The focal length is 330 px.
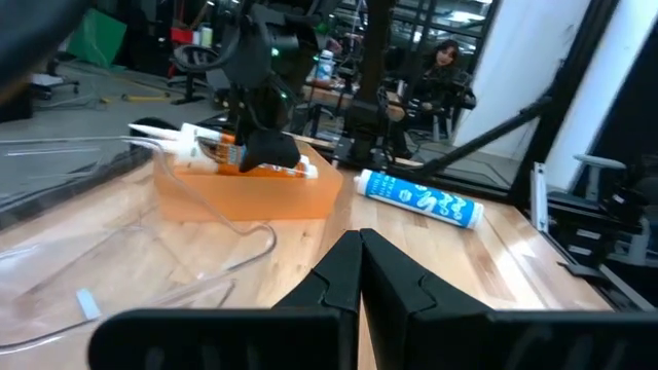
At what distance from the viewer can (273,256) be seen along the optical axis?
395mm

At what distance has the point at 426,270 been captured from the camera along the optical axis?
7.5 cm

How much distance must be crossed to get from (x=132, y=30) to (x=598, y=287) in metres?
4.75

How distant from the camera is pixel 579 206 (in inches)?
32.27

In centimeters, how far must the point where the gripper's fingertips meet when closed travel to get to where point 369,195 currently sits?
54.0

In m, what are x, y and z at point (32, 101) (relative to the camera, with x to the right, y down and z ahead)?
(-2.486, -0.725, 2.737)

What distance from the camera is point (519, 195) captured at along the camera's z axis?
0.82 metres

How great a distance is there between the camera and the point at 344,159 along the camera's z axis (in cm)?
75.5

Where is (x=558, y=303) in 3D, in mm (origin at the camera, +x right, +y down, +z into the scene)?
(303, 154, 439)

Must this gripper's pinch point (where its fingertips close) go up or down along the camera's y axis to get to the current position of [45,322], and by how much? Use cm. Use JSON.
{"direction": "down", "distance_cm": 8.7}

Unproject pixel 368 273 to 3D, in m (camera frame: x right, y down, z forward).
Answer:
(0.010, 0.022, 0.086)

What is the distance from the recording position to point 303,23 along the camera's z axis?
1.193ft

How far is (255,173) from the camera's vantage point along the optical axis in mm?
500

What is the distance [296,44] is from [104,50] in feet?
14.58

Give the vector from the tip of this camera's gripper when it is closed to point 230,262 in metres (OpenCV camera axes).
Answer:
(-0.122, 0.063, 0.259)

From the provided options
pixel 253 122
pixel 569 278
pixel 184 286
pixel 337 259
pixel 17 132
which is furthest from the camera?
pixel 17 132

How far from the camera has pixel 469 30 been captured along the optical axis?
3.38 m

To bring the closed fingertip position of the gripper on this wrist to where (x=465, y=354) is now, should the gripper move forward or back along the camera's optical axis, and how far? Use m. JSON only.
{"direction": "back", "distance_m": 0.070}

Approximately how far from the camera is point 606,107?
9.520 feet

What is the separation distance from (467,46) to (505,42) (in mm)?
393

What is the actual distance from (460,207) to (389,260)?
1.846 feet

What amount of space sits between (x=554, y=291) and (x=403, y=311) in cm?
52.1

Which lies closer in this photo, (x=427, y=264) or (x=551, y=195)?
(x=427, y=264)

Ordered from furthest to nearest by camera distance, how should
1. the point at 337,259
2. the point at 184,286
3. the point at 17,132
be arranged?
the point at 17,132 → the point at 184,286 → the point at 337,259

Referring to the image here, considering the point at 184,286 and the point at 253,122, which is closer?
the point at 184,286

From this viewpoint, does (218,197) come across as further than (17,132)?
No

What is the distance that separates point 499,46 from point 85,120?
401.5cm
